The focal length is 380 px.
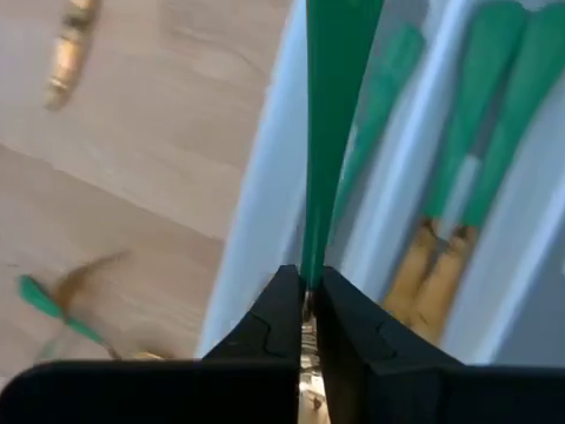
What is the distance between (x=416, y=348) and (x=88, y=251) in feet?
0.87

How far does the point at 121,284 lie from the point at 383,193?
7.45 inches

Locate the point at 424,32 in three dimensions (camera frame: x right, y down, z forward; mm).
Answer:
(66, -84, 179)

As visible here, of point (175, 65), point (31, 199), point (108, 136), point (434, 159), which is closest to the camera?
point (434, 159)

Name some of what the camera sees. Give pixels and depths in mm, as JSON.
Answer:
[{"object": "teal handle", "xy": [314, 252], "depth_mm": 96}]

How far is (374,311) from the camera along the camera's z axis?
0.08m

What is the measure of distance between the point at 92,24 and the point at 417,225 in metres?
0.25

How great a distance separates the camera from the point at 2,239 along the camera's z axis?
301 mm

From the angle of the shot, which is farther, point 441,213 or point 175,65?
point 175,65

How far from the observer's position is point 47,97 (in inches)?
10.73

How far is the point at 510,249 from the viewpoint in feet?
0.59

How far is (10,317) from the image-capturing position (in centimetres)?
30.6

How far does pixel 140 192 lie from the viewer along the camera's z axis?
0.25 meters

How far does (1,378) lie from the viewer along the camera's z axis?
0.32m

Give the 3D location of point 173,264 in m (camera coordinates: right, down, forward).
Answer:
(-0.072, 0.035, 0.250)

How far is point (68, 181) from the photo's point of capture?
0.895ft

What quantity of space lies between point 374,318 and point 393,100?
0.14m

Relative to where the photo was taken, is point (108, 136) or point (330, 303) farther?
point (108, 136)
